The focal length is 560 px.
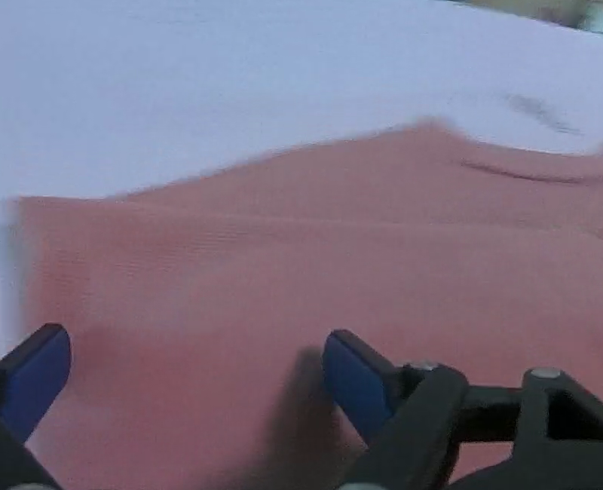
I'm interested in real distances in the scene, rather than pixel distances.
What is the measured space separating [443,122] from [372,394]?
0.780 ft

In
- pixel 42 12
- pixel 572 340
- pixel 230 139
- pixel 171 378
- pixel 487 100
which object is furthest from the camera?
pixel 487 100

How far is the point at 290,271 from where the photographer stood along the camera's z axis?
0.195 m

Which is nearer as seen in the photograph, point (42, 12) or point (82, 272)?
point (82, 272)

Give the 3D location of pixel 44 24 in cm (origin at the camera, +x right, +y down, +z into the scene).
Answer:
(-14.4, -12.6, 27.8)

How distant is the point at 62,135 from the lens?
221mm

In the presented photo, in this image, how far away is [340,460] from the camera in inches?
6.00

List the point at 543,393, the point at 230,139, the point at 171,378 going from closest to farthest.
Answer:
1. the point at 543,393
2. the point at 171,378
3. the point at 230,139

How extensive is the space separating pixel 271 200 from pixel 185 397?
96 mm

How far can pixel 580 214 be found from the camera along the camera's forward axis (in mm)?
299

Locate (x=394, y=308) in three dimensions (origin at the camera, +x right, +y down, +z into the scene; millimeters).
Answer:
(32, 22, 192)

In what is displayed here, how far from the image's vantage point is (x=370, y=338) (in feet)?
0.590

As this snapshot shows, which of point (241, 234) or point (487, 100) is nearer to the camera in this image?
point (241, 234)

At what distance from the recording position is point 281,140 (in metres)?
0.261

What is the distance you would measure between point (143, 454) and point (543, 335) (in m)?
0.146

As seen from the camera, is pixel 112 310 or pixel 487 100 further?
pixel 487 100

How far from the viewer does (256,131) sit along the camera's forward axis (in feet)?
0.856

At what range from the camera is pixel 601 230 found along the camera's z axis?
0.297 metres

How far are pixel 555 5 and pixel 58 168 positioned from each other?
64.47 inches

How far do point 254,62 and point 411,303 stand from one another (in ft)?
0.589

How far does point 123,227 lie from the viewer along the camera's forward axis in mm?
187

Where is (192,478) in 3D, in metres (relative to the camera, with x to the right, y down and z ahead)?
(-0.027, 0.062, 0.138)

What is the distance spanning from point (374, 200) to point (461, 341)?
0.082 m
